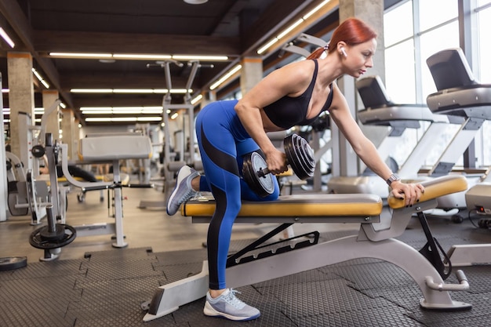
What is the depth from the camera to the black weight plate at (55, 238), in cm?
301.8
